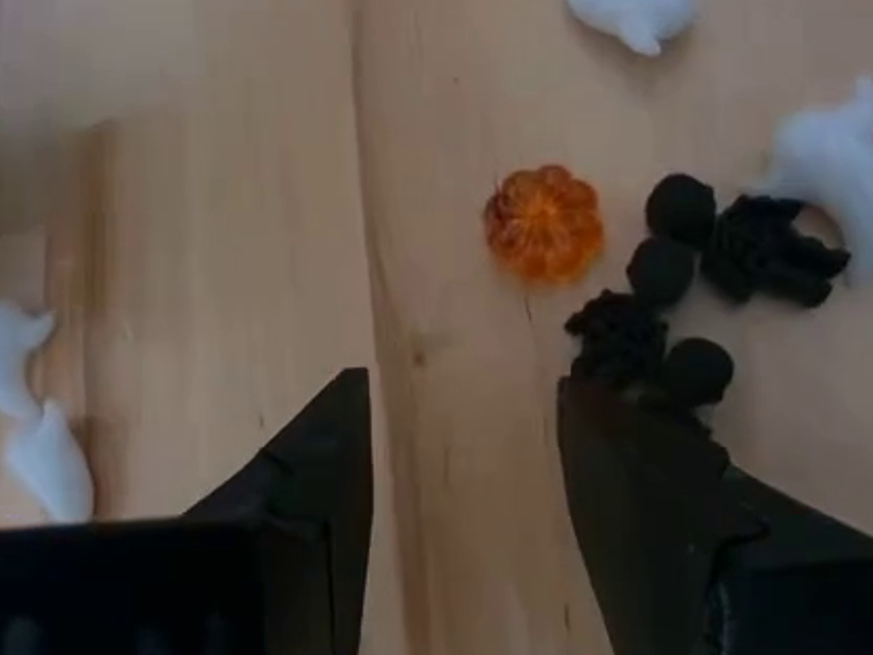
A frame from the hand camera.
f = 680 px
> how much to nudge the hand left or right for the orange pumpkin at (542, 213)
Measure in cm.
0.9 centimetres to the right
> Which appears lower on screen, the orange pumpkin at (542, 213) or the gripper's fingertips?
the gripper's fingertips
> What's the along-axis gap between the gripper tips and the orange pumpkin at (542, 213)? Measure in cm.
3.3 centimetres
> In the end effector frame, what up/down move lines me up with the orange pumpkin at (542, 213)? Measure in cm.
2.5 centimetres up
